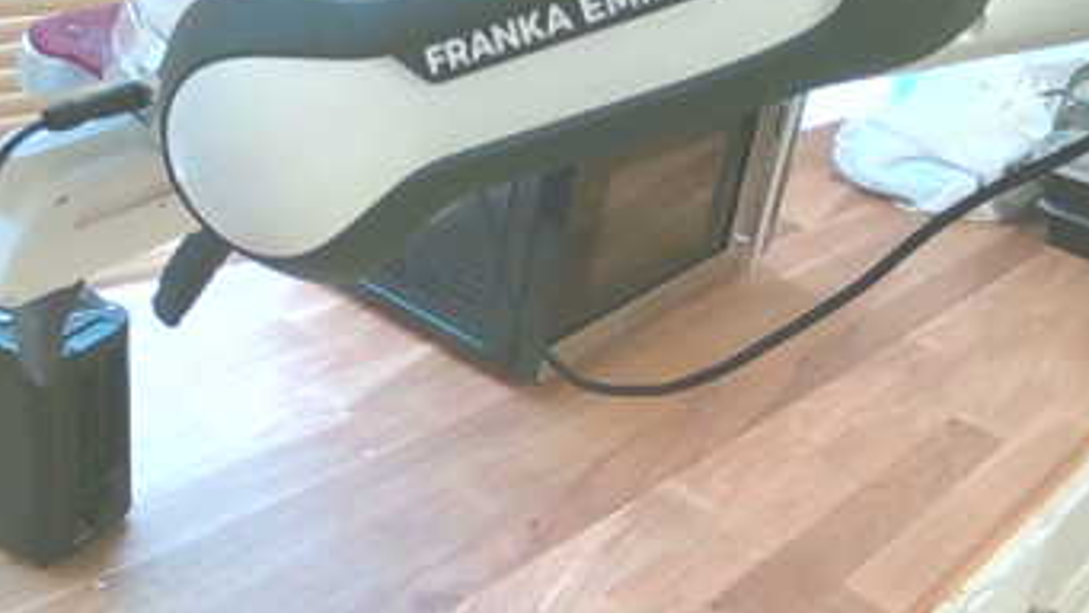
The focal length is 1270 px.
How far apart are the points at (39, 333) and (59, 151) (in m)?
0.129
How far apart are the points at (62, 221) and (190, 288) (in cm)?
16.3
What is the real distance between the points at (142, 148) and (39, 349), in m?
0.138
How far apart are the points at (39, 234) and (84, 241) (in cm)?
3.1
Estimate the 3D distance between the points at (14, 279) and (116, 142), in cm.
6.9
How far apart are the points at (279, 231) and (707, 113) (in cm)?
13.6
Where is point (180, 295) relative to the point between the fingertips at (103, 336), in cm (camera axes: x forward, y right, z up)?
1.8, 3.5, 2.1
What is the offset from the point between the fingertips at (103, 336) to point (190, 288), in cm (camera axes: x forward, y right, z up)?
1.2, 4.2, 2.4
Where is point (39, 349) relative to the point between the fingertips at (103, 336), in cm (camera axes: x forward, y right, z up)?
-6.0, -1.1, -0.2
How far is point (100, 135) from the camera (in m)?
0.509
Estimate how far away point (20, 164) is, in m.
0.485
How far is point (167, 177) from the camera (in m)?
0.550
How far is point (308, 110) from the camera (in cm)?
36.9
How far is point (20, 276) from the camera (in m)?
0.515
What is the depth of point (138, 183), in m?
0.536
